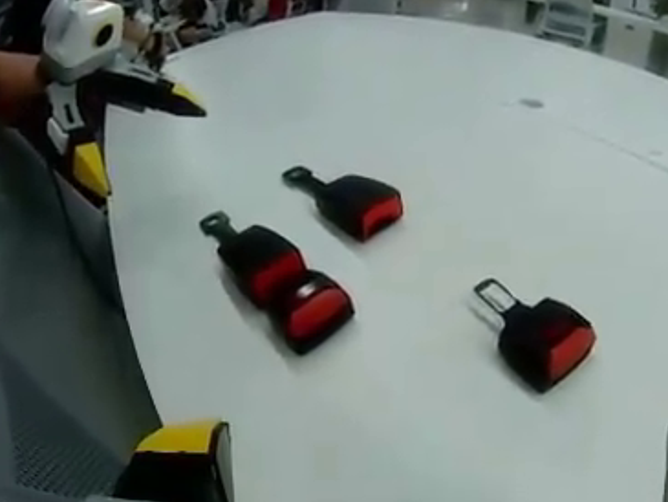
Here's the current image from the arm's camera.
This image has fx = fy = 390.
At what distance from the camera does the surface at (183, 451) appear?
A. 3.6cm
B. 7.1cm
B.
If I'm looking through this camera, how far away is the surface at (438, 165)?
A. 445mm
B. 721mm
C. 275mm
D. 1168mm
A.
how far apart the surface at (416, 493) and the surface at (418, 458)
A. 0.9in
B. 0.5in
A.
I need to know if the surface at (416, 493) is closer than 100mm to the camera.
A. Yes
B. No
B.
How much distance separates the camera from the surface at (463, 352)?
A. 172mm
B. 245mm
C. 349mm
B.
